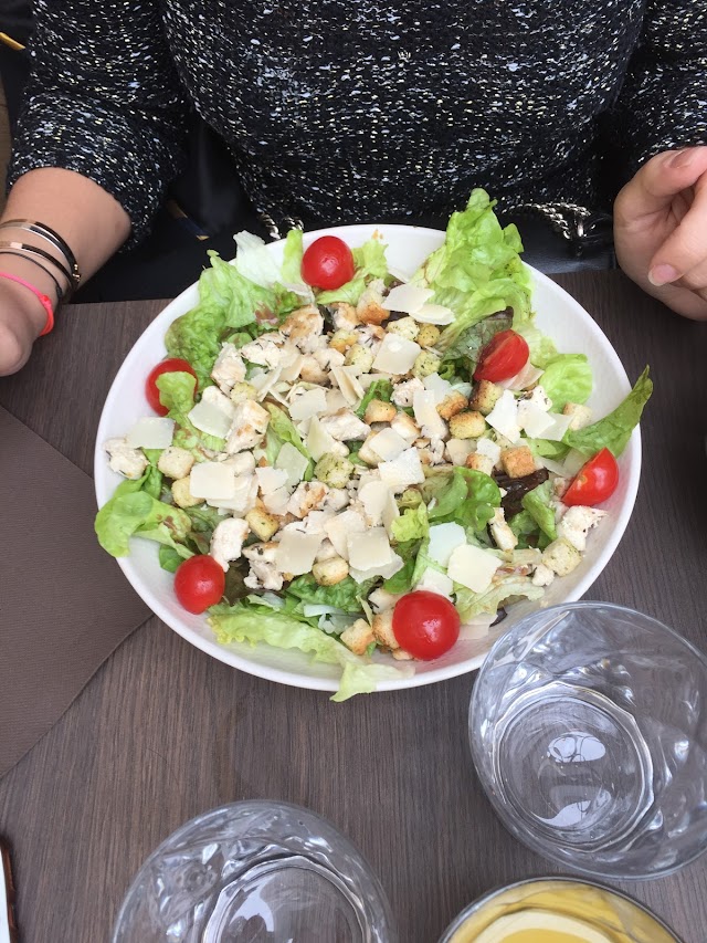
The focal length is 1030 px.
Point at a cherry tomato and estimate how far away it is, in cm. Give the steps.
Pixel: (425, 624)
Opposite edges: (405, 595), (444, 651)
Size in pixels = sqrt((444 - 405)**2 + (651 - 595)**2) = 68 px
Physical size ~ 3.0 cm
Distance from the camera = focal length * physical size / size in pixels = 1030 * 3.0 / 68 = 45.4 cm
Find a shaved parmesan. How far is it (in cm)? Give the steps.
Pixel: (473, 567)
Opposite edges: (450, 559), (493, 575)
Size in pixels = sqrt((493 - 450)**2 + (575 - 559)**2) = 46 px
Physical size ~ 2.1 cm
Distance from the camera = focal length * physical size / size in pixels = 1030 * 2.1 / 46 = 47.0 cm
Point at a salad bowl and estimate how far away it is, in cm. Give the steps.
Pixel: (475, 636)
Opposite edges: (122, 556), (630, 388)
Size in pixels = sqrt((630 - 122)**2 + (556 - 388)**2) = 535 px
Physical size ~ 25.0 cm
Distance from the camera = focal length * physical size / size in pixels = 1030 * 25.0 / 535 = 48.1 cm
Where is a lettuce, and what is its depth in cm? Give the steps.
Pixel: (302, 640)
Opposite edges: (211, 607), (408, 676)
Size in pixels = sqrt((408 - 211)**2 + (676 - 607)**2) = 209 px
Physical size ~ 9.3 cm
Distance from the camera = focal length * physical size / size in pixels = 1030 * 9.3 / 209 = 45.8 cm
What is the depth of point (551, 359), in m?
0.513
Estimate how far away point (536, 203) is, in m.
0.629
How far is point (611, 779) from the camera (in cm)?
44.6
